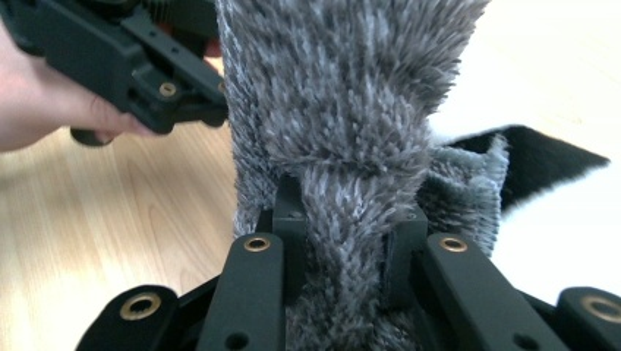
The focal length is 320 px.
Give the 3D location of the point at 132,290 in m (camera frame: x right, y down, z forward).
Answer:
(-0.034, 0.022, 0.060)

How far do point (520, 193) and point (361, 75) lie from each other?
0.19 m

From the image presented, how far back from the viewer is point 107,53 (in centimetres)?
10.6

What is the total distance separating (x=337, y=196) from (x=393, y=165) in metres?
0.01

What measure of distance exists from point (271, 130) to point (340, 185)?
0.070 feet

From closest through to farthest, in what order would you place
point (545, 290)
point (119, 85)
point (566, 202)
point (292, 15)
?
point (292, 15), point (119, 85), point (545, 290), point (566, 202)

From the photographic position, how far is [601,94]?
233mm

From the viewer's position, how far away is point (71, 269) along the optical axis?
0.22 metres

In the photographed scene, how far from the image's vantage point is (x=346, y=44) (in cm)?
6.5

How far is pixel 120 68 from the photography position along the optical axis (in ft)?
0.35

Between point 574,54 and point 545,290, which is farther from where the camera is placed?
point 574,54

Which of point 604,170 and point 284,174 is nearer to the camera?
point 284,174

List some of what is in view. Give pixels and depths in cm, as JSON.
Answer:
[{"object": "cloth", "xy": [352, 242], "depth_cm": 7.6}]

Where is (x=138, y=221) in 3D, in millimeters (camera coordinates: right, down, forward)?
(-126, 34, 233)

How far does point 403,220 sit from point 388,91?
30 millimetres

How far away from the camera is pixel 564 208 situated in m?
0.20

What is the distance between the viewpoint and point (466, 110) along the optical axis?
0.24 m

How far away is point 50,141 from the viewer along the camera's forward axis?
0.916ft
